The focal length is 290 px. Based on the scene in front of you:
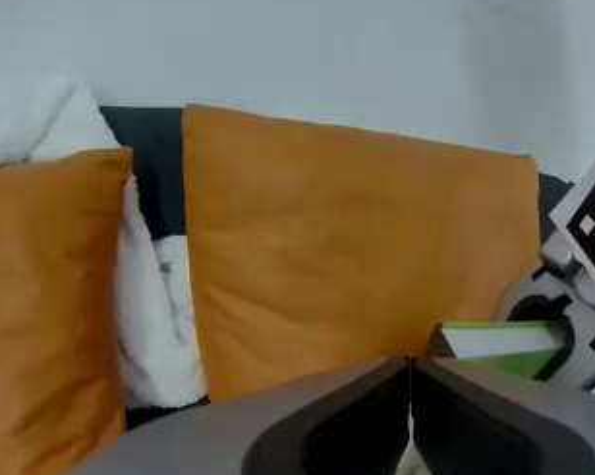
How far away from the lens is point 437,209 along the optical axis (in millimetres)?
327

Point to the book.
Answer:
(510, 348)

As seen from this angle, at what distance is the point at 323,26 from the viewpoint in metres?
0.360

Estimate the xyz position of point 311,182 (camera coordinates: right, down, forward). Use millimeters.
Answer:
(14, -59, 314)

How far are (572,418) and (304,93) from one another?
0.456 m

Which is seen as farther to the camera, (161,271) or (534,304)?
(161,271)

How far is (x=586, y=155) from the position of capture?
503mm

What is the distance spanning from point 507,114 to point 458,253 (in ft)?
1.172

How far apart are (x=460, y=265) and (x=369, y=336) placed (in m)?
0.146

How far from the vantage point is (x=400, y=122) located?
446 mm

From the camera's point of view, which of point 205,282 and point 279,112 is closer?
point 205,282

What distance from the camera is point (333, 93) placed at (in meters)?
0.416

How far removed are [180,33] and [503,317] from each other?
0.501 meters

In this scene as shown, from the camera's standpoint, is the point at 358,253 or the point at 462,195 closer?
the point at 358,253

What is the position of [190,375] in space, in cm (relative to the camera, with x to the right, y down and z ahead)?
(-13.0, 15.8, 33.8)

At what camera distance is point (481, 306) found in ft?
1.045

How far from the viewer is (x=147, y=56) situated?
367 millimetres

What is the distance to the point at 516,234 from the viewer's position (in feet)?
1.125
